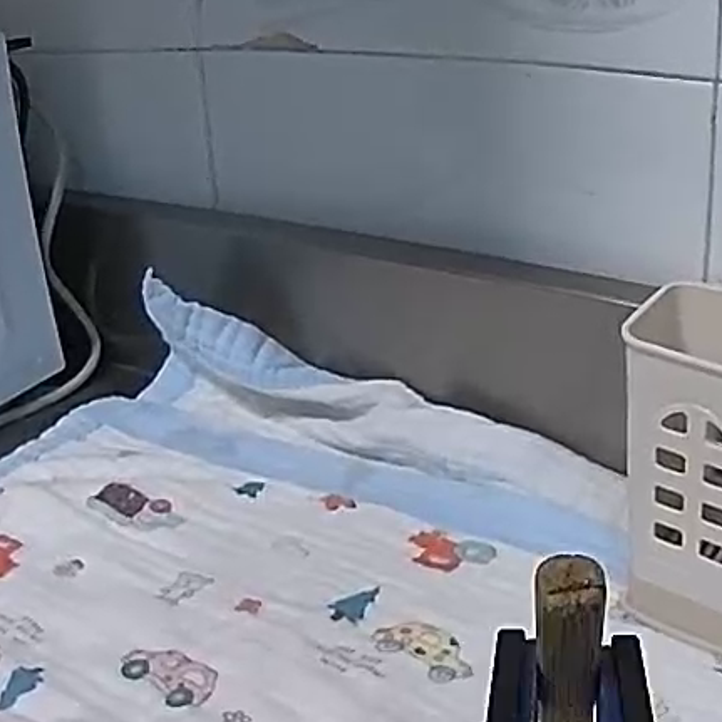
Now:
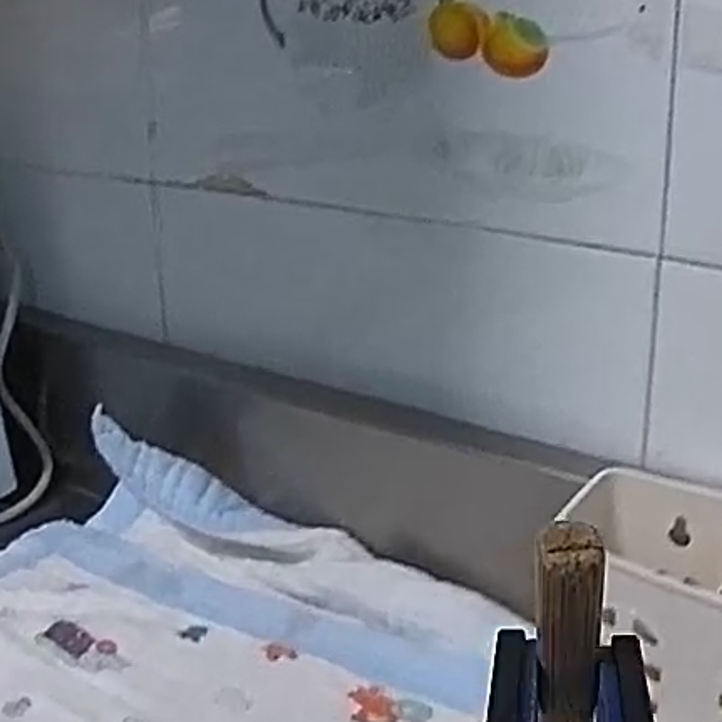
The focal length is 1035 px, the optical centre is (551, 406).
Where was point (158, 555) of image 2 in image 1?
[210, 421]
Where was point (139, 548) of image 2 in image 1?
[192, 415]
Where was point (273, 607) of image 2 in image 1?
[330, 462]
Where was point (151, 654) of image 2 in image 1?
[207, 510]
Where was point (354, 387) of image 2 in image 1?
[409, 237]
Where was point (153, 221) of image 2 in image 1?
[201, 88]
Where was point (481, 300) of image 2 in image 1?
[537, 136]
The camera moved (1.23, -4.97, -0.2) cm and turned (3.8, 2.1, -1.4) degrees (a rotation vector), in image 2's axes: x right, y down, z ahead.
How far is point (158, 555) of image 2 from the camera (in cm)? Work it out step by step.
Same point in image 1: (210, 421)
Lens distortion: too large to triangulate
Estimated depth ≈ 61.9 cm
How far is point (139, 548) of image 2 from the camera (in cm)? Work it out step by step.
Same point in image 1: (192, 415)
Lens distortion: too large to triangulate
Estimated depth ≈ 62.0 cm
